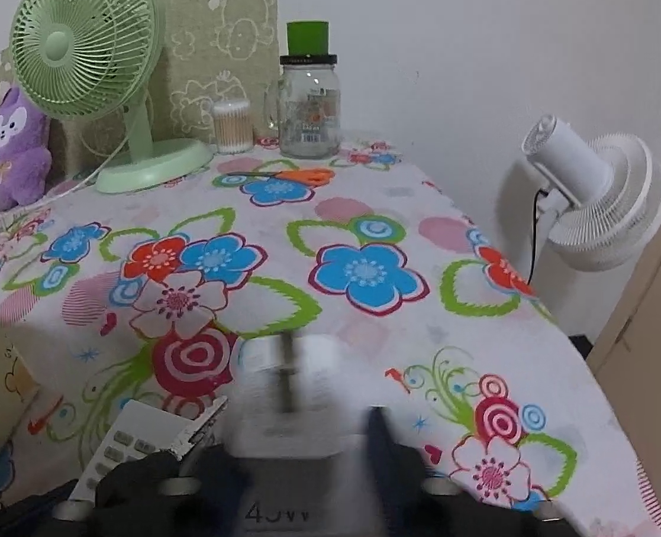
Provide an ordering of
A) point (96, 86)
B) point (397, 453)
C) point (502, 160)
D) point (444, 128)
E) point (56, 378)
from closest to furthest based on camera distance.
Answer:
1. point (397, 453)
2. point (56, 378)
3. point (96, 86)
4. point (444, 128)
5. point (502, 160)

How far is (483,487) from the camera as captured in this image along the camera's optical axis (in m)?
0.126

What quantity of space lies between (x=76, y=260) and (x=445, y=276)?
0.311m

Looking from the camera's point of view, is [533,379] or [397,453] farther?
[533,379]

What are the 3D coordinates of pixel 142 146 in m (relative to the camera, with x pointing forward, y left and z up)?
(0.431, 0.250, 0.176)

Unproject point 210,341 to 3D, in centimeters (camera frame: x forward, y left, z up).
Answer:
(19.5, 6.8, -4.0)

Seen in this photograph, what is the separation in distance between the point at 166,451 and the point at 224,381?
0.060 meters

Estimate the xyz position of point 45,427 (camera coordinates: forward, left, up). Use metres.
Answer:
(0.136, 0.153, -0.079)

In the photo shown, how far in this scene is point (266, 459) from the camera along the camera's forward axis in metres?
0.074

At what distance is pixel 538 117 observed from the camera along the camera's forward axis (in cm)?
60.0

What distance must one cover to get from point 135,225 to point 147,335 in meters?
0.169

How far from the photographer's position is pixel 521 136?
62.3cm

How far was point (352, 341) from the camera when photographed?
0.649 feet

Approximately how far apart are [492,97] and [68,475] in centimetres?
74.9

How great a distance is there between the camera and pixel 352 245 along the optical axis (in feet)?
0.924

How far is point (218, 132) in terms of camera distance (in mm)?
489

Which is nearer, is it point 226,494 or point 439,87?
point 226,494

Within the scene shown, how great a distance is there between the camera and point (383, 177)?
0.409 meters

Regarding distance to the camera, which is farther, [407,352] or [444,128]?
[444,128]

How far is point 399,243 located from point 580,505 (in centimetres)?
22.3

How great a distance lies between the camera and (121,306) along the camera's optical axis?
21.8cm

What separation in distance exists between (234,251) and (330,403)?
0.689 ft

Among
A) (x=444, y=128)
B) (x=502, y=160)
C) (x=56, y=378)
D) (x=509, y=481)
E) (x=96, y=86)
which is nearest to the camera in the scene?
(x=509, y=481)
